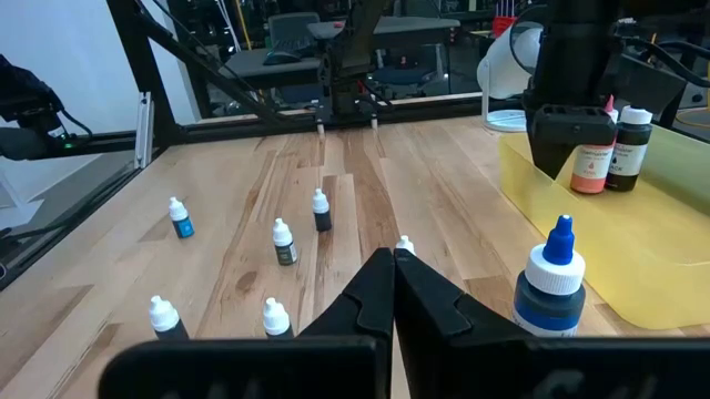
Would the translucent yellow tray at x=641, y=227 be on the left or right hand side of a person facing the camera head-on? left
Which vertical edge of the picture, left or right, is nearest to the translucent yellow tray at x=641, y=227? right
